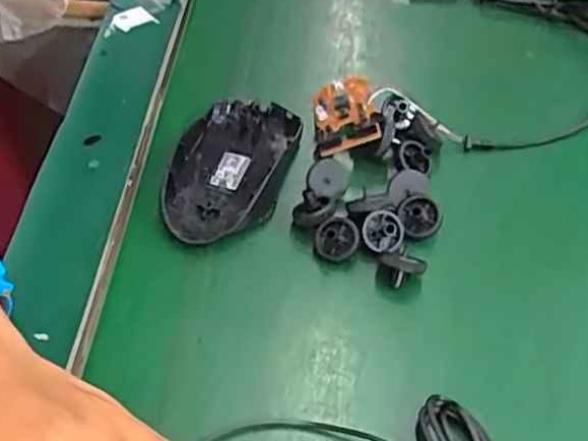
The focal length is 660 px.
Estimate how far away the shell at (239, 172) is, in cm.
38.5
